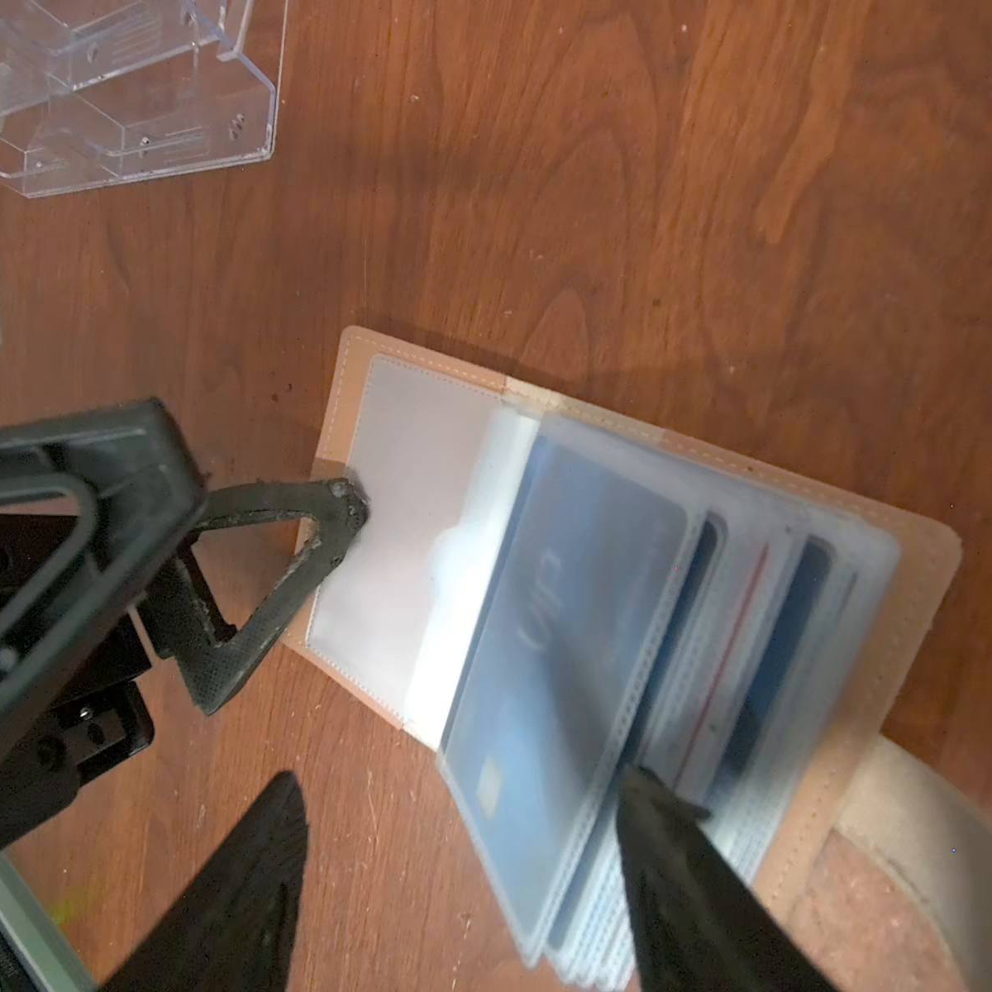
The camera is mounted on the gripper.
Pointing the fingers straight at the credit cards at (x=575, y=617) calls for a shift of 22 mm to the right and 12 mm up.
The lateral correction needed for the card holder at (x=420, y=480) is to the left.
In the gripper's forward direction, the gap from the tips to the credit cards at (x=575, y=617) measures 32 mm.
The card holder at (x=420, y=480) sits 166 mm from the camera.
